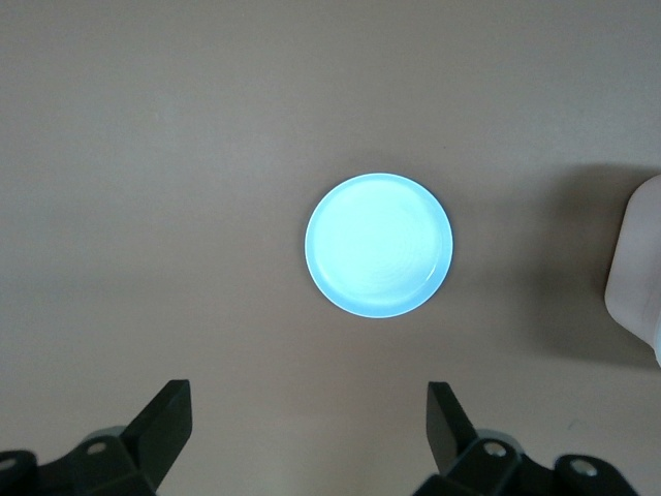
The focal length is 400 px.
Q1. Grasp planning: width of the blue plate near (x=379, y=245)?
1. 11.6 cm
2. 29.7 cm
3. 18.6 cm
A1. 3

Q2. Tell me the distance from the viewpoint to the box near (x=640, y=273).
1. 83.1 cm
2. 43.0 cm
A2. 2

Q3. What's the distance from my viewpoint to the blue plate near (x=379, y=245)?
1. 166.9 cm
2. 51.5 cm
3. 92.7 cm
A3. 2

